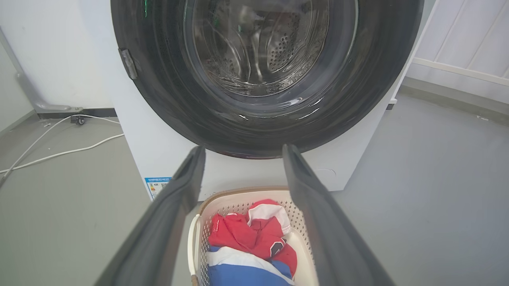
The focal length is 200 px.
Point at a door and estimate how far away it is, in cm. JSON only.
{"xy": [166, 99], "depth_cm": 35.3}
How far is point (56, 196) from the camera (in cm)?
61.0
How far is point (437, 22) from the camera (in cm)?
126.4
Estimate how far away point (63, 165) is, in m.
0.723
